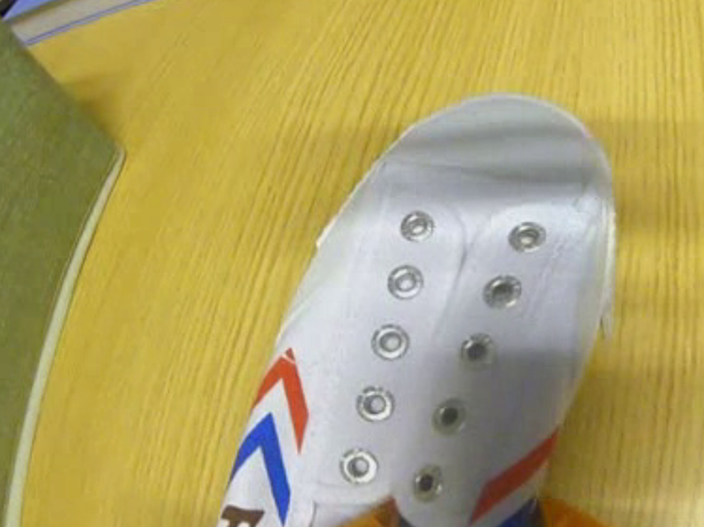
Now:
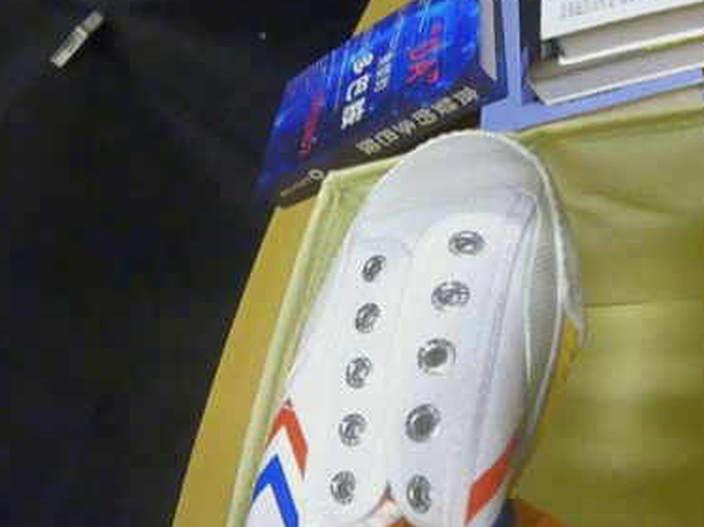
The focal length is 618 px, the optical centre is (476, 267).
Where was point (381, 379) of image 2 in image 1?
moved
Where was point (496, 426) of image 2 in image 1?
moved
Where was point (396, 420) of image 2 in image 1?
moved
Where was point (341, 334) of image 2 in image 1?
moved
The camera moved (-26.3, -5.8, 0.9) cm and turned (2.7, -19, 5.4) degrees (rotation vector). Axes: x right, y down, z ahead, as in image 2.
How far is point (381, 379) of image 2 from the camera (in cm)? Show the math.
Same point in image 1: it moved, so can't triangulate
Estimated depth: about 14.7 cm
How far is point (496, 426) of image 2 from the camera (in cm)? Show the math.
Same point in image 1: it moved, so can't triangulate
Estimated depth: about 13.1 cm
